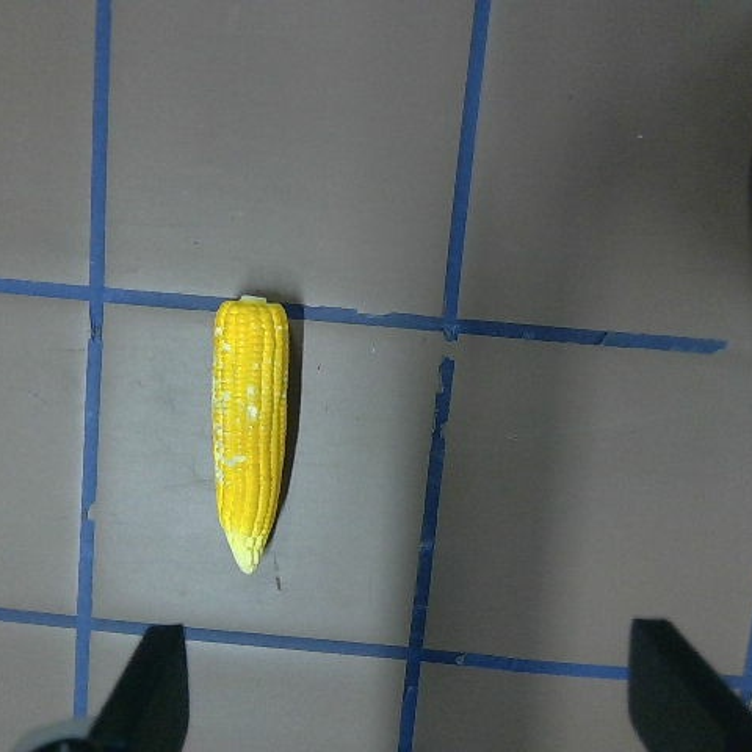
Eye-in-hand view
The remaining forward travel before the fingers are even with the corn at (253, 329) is 31 cm.
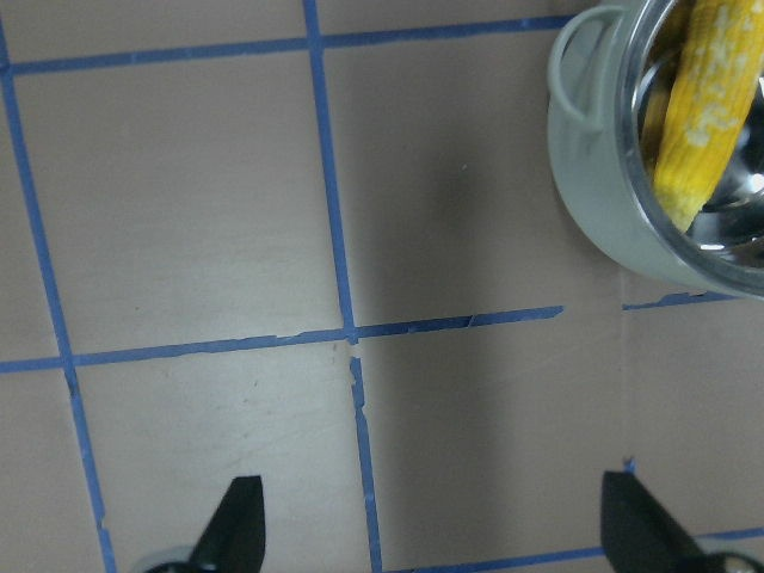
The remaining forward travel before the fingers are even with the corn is 25 cm.
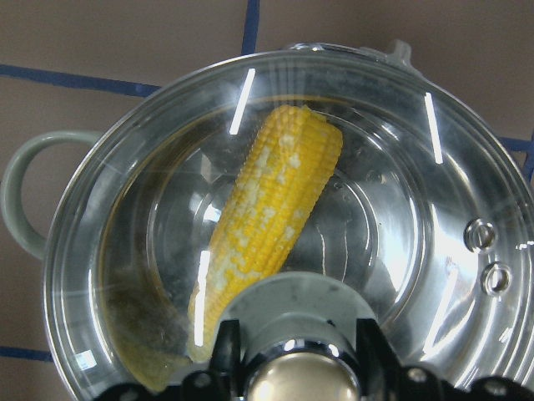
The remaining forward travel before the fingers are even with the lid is 10 cm.
